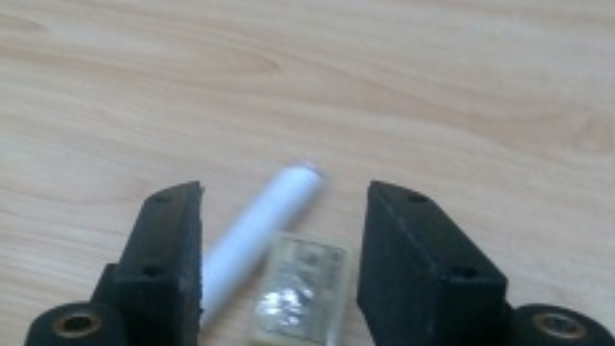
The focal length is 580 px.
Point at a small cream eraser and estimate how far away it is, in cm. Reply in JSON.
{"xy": [307, 280], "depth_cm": 15.2}
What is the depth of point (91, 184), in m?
0.19
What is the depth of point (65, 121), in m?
0.21
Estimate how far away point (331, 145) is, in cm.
18.9
